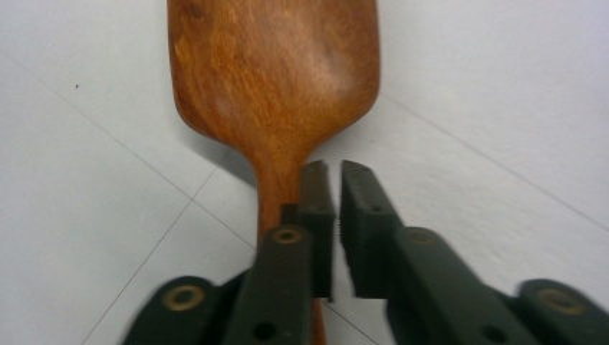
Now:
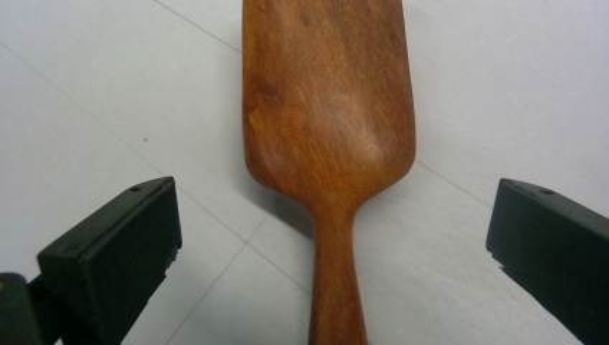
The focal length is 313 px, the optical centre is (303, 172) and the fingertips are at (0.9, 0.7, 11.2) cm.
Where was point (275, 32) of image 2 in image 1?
out of view
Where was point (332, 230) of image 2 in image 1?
[274, 181]
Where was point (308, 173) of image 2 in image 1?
[243, 113]
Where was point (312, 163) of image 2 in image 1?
[247, 100]
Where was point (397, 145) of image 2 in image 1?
[354, 75]
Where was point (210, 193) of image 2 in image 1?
[151, 145]
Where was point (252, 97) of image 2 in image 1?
[176, 22]
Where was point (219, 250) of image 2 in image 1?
[161, 209]
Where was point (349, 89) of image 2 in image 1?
[292, 4]
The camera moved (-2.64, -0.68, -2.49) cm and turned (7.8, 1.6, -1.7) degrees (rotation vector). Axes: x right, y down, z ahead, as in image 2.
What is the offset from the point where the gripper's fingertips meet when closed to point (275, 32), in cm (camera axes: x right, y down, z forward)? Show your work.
In image 1: out of view, so can't triangulate
Depth by eye ≈ 14.6 cm
Right of the camera = (x − centre x) × depth / focal length = (275 − 303) × 14.6 / 313 = -1.3 cm
Down from the camera = (y − centre y) × depth / focal length = (32 − 172) × 14.6 / 313 = -6.5 cm
Offset = (right, down, depth) − fingertips = (-1.3, -6.5, 14.6) − (0.9, 0.7, 11.2) = (-2.2, -7.2, 3.4) cm
If I closed now, would that point be between the fingertips? no
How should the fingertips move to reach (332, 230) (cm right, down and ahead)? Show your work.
In image 1: (274, 181)
Lens distortion: small
Corrected for the turn = (274, 181) rotated by (-7.8, -1.6, 1.7) degrees = (264, 223)
Parallax in x = 264 − 332 = -68 px
Pixels from centre = 264 − 303 = -39 px
Depth = (focal length × move right − pixels from centre × move ahead) / parallax = (313 × (-2.64) − (-39) × (-2.49)) / (-68) = (-826.32 − 97.11) / (-68) = -923.43 / (-68) = 13.6 cm
Right of the camera = (x − centre x) × depth / focal length = (332 − 303) × 13.6 / 313 = 1.3 cm
Down from the camera = (y − centre y) × depth / focal length = (230 − 172) × 13.6 / 313 = 2.5 cm
Offset = (right, down, depth) − fingertips = (1.3, 2.5, 13.6) − (0.9, 0.7, 11.2) = (0.4, 1.8, 2.4) cm
If I closed now, would that point be between the fingertips? no
